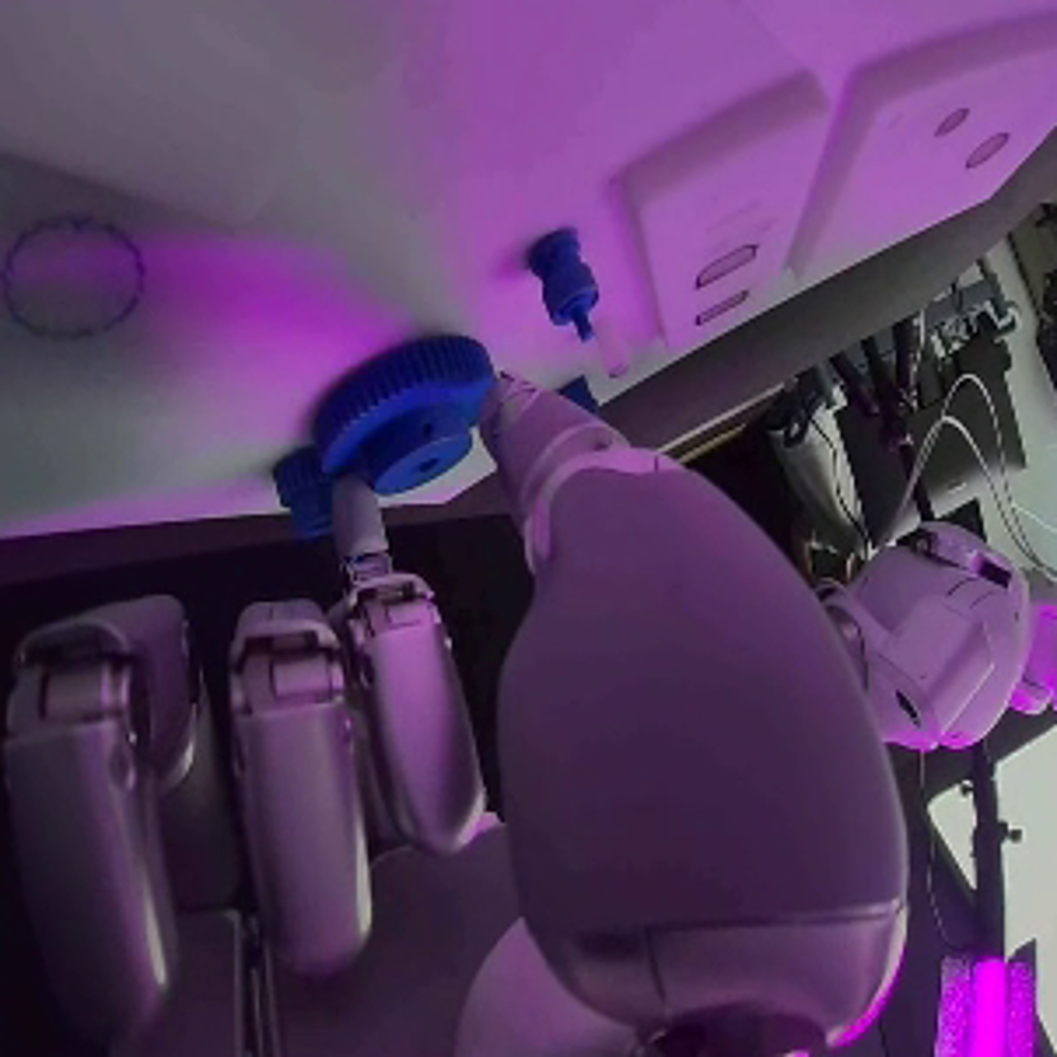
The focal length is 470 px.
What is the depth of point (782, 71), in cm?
6.9
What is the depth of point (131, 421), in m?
0.09
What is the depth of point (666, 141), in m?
0.08
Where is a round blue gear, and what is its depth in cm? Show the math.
Pixel: (400, 418)
Opposite edges: (325, 457), (491, 374)
Apparent size = sqrt((491 - 325)^2 + (457 - 374)^2) = 186 px
Physical size ≈ 5.3 cm
Depth = focal length * physical size / apparent size = 470 * 5.3 / 186 = 13.4 cm
